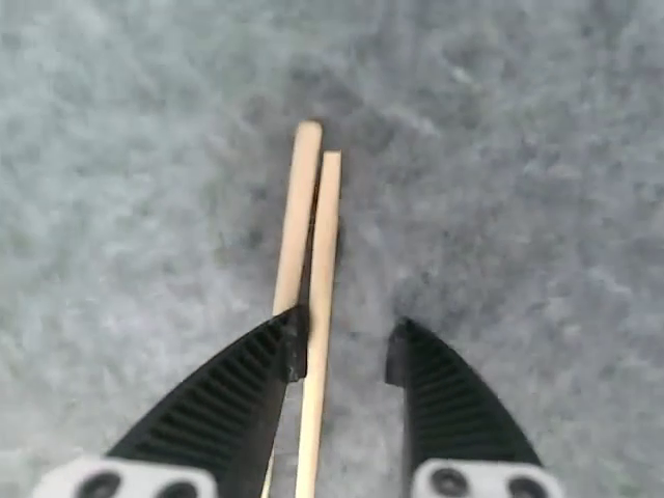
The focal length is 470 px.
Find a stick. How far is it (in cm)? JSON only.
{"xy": [309, 132], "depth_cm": 10.4}
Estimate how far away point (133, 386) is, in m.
0.137
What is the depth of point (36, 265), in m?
0.127
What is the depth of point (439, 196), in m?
0.106
